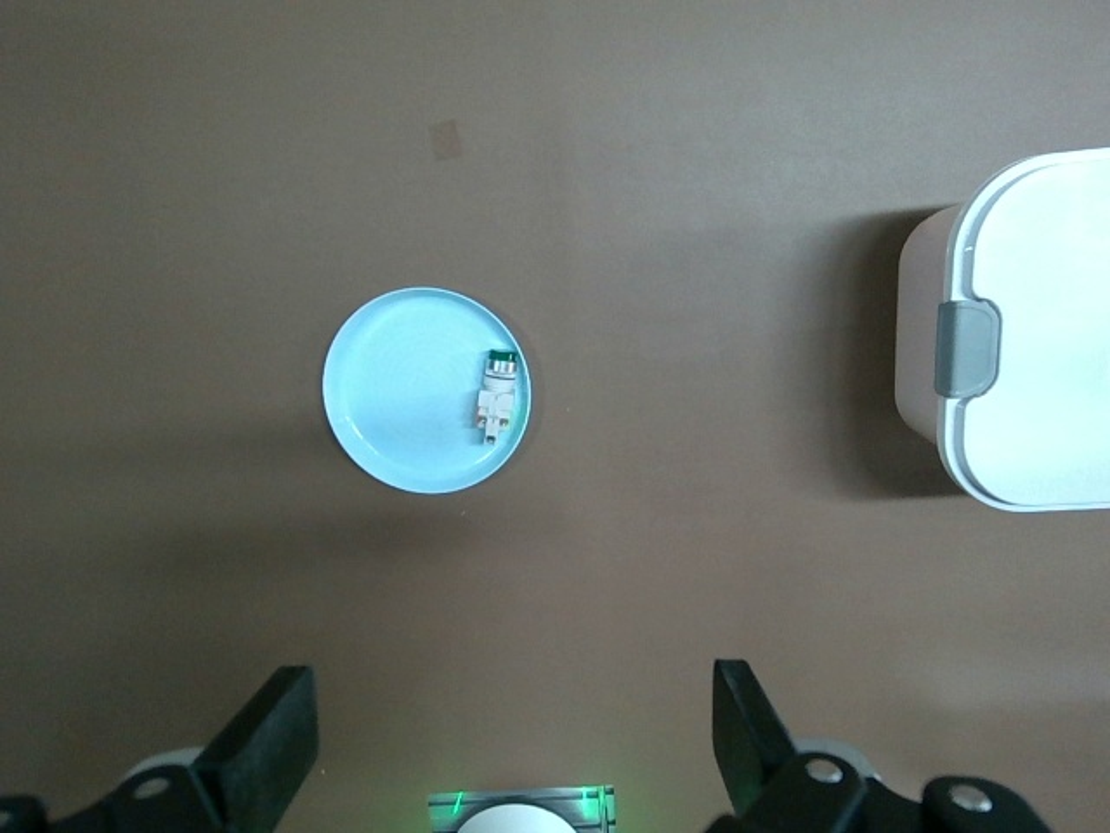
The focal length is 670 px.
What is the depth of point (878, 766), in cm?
68.7
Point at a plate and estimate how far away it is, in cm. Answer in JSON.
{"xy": [406, 356], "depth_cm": 60.2}
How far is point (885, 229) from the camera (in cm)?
57.1
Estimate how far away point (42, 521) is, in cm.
64.7
